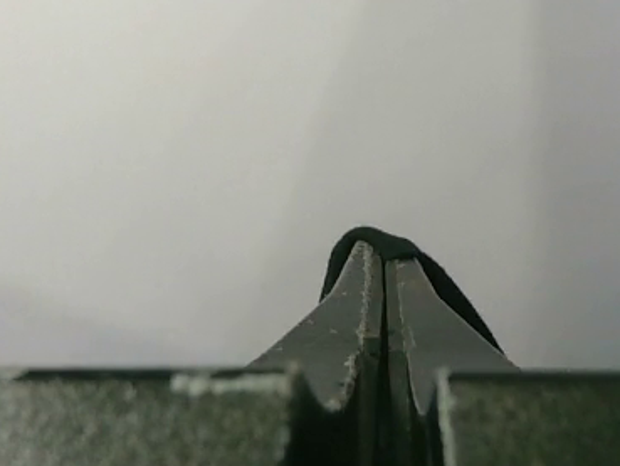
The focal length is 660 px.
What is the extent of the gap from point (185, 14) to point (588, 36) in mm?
482

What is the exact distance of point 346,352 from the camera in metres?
0.088

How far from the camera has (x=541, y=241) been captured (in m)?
0.851

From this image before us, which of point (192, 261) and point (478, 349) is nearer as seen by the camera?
point (478, 349)

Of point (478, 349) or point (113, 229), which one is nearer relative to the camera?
point (478, 349)

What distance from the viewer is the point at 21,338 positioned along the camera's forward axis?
1.047 m

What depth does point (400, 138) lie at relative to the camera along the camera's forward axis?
0.818m

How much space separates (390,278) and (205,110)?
754 millimetres

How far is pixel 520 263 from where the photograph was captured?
870 millimetres

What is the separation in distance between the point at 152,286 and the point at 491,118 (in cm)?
52.7

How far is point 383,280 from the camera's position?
12.0 cm

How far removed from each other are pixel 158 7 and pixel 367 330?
2.560ft

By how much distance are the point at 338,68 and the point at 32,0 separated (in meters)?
0.381

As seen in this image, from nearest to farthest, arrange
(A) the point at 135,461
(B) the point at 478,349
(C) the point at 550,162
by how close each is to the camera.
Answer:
(A) the point at 135,461 → (B) the point at 478,349 → (C) the point at 550,162

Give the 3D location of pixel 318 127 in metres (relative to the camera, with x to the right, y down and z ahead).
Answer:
(0.011, -0.134, 0.829)

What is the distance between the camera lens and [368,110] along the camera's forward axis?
2.651ft

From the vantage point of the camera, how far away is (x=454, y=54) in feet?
2.495

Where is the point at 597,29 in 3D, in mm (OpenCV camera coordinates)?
(336, -237, 720)

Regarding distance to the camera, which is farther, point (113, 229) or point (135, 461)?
point (113, 229)

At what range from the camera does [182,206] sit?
907mm

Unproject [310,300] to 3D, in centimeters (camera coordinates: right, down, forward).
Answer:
(0.2, 9.3, 94.5)

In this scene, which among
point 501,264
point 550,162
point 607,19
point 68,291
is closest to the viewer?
point 607,19

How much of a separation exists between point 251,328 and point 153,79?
0.375 meters
